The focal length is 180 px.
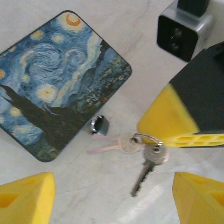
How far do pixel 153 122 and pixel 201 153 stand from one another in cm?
29.0

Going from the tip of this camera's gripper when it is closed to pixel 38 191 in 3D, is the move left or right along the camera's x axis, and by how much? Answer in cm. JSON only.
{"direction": "left", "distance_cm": 3.1}

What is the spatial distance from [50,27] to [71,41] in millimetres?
31

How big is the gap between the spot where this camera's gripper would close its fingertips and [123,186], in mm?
216

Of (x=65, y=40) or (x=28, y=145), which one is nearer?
(x=28, y=145)

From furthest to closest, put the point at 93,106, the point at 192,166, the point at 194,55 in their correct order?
the point at 192,166 → the point at 93,106 → the point at 194,55

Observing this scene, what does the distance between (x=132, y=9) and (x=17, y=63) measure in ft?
0.955

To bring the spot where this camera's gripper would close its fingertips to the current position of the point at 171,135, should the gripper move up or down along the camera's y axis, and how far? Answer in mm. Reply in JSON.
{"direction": "up", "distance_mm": 22}

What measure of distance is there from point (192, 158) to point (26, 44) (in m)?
0.334

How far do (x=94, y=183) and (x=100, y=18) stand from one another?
304 mm

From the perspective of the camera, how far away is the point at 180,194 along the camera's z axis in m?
0.084

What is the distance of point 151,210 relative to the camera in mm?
297

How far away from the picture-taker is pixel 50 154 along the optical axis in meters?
0.200

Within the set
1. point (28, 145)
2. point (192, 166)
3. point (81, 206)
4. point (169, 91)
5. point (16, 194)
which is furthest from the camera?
point (192, 166)

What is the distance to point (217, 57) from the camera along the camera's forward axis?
11.6 cm

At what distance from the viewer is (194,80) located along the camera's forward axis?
0.110m

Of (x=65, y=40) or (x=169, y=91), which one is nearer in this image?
(x=169, y=91)

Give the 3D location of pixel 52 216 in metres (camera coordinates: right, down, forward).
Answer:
(-0.081, 0.145, 0.250)

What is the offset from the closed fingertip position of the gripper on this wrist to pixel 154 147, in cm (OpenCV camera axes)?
(2.8, -1.2, 3.1)

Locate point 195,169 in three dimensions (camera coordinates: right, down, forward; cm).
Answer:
(15.8, 10.9, 34.3)

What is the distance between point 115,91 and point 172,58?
215 millimetres

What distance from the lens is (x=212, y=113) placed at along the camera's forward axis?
10.2 centimetres

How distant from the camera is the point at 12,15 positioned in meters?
0.304

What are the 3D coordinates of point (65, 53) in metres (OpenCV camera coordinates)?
(-0.060, -0.075, 0.235)

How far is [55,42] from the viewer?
234 mm

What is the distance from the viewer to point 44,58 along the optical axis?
22.4 centimetres
